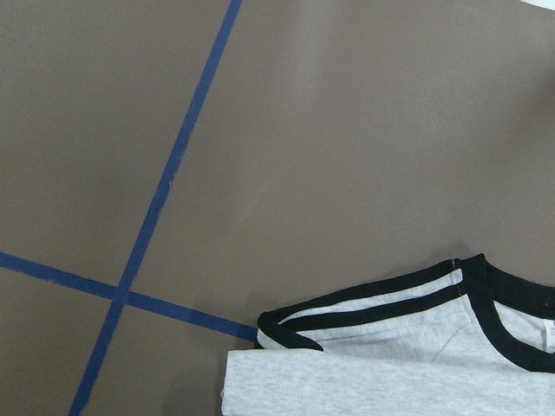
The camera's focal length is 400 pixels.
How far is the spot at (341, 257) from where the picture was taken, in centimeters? Maybe 32.6 cm.
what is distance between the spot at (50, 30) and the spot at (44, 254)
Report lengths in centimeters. Estimated: 18.8 cm.
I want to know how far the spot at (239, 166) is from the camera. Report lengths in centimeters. 33.1 cm.
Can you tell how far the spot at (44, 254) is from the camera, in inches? About 11.6 in from the camera.
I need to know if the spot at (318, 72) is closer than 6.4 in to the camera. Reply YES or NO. NO
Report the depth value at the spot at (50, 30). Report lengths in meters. It's 0.335 m away.
